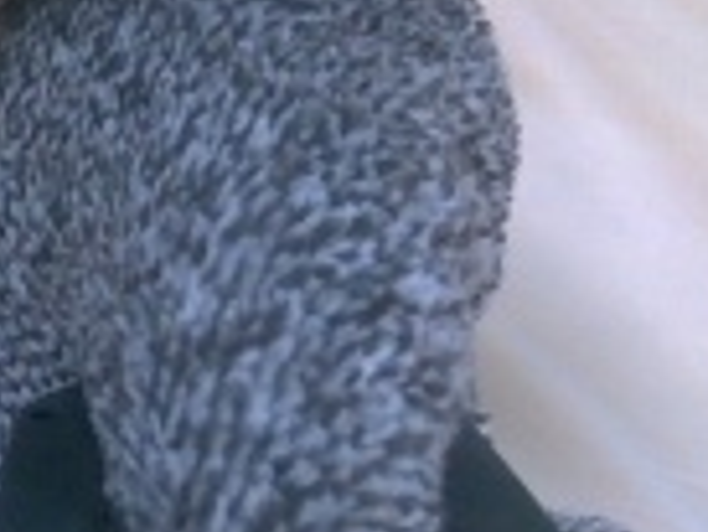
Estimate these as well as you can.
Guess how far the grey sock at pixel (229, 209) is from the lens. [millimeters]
83 mm
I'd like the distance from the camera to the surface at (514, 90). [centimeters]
18 cm
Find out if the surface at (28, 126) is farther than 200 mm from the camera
no
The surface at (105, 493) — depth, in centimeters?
8 cm
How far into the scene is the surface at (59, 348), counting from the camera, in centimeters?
9 cm
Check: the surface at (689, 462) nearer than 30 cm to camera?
yes
